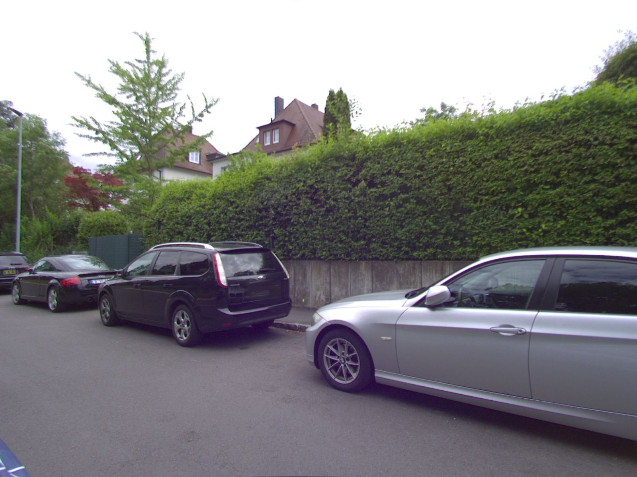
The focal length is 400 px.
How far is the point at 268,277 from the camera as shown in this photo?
5944mm

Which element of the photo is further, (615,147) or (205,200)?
(205,200)

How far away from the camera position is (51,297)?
9.21m

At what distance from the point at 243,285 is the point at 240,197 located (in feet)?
17.2

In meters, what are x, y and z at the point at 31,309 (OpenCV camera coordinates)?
(-7.30, 1.75, 9.75)

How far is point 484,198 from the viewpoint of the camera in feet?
22.3

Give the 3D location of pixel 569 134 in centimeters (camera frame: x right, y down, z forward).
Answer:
(365, -148, 597)

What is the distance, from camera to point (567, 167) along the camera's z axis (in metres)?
6.02

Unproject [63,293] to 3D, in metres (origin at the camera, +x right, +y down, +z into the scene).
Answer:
(-5.94, 1.24, 8.97)

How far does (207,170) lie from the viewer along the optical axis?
124ft

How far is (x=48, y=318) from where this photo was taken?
8471 millimetres

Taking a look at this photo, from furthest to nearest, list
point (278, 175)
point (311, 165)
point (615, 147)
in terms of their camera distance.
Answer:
1. point (278, 175)
2. point (311, 165)
3. point (615, 147)

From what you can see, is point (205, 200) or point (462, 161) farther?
point (205, 200)

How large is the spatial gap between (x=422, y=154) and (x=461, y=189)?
3.67ft

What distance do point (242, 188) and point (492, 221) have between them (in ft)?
20.8

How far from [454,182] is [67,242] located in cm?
2610

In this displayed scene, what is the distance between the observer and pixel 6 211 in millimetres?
22213

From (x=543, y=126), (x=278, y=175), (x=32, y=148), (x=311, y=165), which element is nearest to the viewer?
(x=543, y=126)

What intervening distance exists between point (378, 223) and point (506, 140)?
3.22m

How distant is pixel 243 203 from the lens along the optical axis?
10.2 m

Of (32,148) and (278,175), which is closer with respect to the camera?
(278,175)

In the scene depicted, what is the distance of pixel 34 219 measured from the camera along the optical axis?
23.1 m

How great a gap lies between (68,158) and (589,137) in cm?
2784
